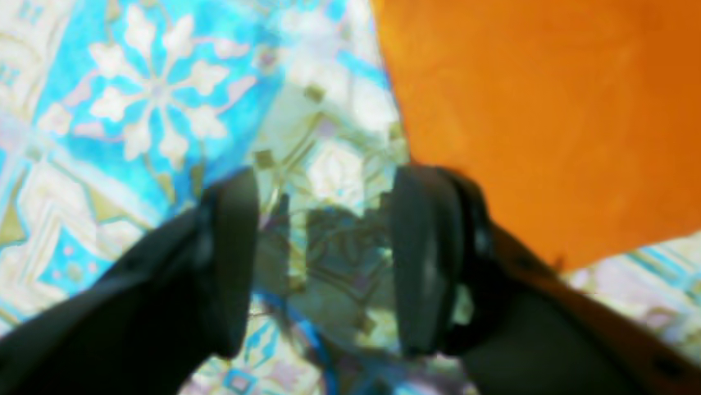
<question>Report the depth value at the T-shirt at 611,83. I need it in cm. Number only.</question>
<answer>16</answer>
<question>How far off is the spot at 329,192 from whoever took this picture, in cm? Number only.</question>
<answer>18</answer>
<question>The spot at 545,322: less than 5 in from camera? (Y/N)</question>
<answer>Y</answer>
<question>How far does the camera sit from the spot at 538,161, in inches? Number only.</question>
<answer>7</answer>
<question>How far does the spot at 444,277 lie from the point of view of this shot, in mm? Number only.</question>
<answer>84</answer>
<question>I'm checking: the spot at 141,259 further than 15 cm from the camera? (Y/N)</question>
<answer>N</answer>
